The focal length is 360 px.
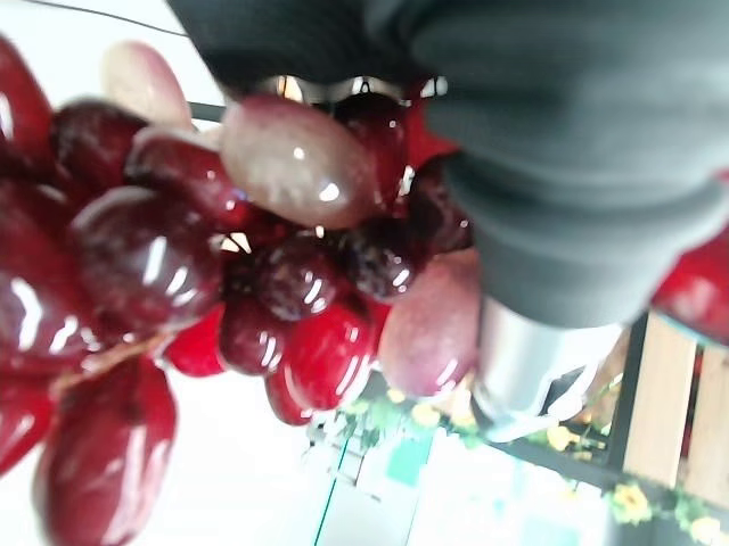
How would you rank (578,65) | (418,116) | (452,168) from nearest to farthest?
1. (578,65)
2. (452,168)
3. (418,116)

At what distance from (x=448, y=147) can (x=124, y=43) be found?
100 millimetres

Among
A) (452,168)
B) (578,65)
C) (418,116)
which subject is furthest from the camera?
(418,116)

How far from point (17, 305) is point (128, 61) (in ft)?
0.26

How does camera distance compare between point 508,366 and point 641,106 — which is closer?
point 641,106

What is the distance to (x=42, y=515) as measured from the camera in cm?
6.9

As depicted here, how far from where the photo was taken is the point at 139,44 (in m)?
0.10

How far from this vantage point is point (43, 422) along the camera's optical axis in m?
0.07

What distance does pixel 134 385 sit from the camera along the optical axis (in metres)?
0.08

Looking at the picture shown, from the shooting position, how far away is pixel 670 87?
0.04m

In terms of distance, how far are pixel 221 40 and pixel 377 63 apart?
0.03m

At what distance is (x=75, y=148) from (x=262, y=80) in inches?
1.70

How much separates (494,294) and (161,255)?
2.45 inches

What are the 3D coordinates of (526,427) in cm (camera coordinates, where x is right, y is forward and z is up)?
(3.6, 8.5, -3.2)

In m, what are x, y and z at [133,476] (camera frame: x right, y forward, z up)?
(-0.051, 0.076, -0.039)

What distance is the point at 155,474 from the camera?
0.265 ft

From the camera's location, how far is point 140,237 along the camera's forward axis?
0.215ft

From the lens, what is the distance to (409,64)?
6.6cm

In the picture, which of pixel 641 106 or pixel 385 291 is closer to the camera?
pixel 641 106

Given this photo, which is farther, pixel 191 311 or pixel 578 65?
pixel 191 311

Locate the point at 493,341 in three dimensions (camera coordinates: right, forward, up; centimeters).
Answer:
(2.5, 7.3, -1.0)

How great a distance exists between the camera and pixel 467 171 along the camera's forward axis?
0.06 m
